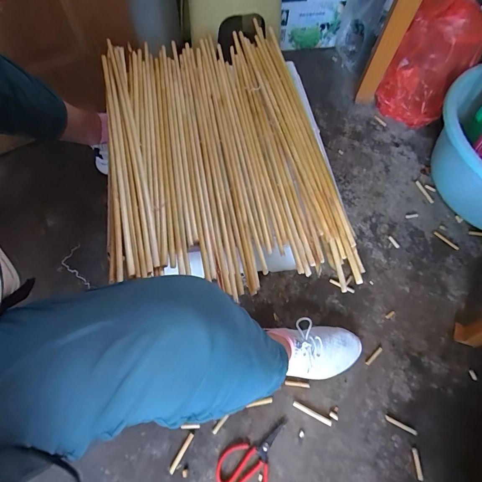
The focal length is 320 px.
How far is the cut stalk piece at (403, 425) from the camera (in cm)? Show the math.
Edge pixels: (384, 416), (417, 434)
Real size ≈ 7.4 cm
Apparent size = √((417 − 384)² + (434 − 416)²) = 38 px
Depth = focal length × real size / apparent size = 320 × 7.4 / 38 = 62.3 cm
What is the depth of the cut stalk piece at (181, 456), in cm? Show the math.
Edge pixels: (192, 432), (169, 474)
Real size ≈ 9.0 cm
Apparent size = √((192 − 169)² + (474 − 432)²) = 48 px
Depth = focal length × real size / apparent size = 320 × 9.0 / 48 = 60.0 cm
